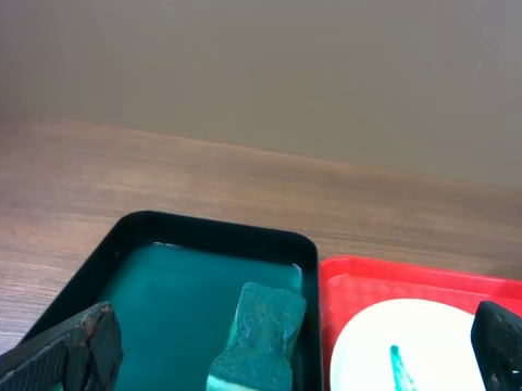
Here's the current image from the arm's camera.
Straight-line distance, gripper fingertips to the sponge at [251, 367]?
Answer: About 0.159 m
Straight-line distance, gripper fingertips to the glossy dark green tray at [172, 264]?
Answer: About 0.270 m
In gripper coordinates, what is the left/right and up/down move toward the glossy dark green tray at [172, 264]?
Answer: Left by 0.119 m / down by 0.134 m
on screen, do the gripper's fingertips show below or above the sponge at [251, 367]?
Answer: Above
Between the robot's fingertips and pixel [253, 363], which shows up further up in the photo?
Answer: The robot's fingertips
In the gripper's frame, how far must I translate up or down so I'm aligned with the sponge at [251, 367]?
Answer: Down by 0.130 m
